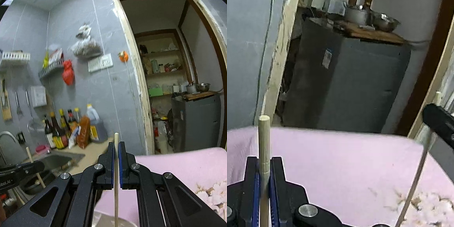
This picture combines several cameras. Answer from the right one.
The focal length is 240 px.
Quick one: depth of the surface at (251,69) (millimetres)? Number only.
652
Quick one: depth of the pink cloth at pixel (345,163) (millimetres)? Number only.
478
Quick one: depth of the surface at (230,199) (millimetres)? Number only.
83
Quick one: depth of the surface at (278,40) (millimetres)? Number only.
648
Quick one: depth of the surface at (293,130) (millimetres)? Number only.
455
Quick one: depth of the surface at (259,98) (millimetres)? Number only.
712
